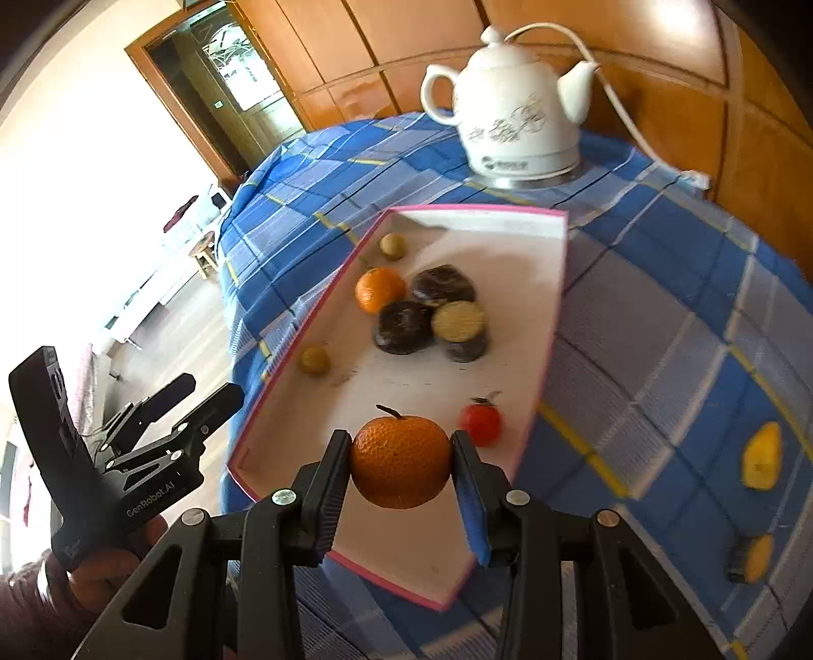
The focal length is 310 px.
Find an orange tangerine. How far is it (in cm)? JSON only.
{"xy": [402, 461], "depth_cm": 10.2}
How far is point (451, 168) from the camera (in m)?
0.375
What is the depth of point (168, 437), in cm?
12.9
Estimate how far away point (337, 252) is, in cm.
34.2
